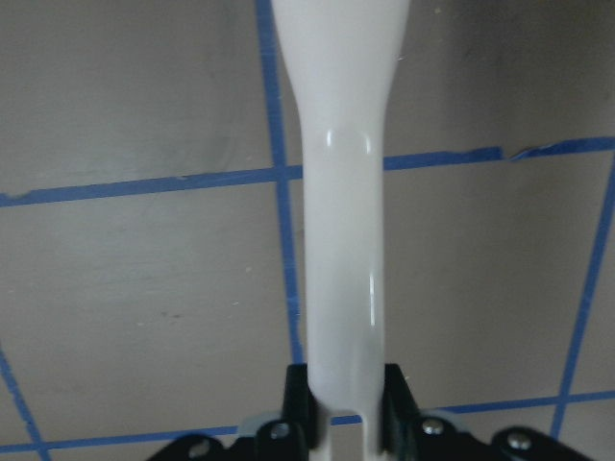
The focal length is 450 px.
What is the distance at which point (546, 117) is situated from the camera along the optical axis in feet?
0.973

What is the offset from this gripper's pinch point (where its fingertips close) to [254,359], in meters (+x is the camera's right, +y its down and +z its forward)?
(-0.058, 0.050, 0.214)

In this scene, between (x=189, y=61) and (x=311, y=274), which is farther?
(x=189, y=61)

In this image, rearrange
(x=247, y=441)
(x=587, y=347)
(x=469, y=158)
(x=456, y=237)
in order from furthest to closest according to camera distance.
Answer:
(x=587, y=347)
(x=456, y=237)
(x=469, y=158)
(x=247, y=441)

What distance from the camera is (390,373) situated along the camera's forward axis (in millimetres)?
147

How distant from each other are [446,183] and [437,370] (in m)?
0.171

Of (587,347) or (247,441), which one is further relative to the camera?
(587,347)

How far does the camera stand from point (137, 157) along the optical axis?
298mm

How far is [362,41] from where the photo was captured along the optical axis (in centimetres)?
11.7

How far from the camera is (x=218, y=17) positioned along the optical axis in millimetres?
264

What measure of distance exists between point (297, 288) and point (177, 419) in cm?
17.4

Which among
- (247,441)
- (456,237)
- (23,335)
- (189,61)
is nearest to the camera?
(247,441)

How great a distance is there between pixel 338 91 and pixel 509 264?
0.276m

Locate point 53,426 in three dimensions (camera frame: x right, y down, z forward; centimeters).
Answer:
(-23.0, 17.6, 40.0)

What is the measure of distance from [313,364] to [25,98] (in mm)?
264

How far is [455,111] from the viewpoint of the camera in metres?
0.293

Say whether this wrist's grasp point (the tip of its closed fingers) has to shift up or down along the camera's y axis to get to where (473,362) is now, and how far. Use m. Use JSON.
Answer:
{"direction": "down", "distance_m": 0.055}

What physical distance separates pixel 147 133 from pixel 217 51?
7.1 centimetres

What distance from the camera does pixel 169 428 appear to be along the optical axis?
406 mm

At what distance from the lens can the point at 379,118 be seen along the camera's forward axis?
12.3 centimetres

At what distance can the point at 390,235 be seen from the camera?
1.083 ft

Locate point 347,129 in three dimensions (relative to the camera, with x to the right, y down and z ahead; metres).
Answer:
(0.010, -0.028, 0.120)

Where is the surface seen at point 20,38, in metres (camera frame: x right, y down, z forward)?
(-0.172, -0.116, 0.265)

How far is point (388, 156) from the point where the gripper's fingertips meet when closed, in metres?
0.186

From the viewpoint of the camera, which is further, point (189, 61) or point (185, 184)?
point (185, 184)

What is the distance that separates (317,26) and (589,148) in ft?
0.882

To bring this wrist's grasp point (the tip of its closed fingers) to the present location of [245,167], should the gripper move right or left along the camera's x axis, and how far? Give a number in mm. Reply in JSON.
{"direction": "left", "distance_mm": 55}
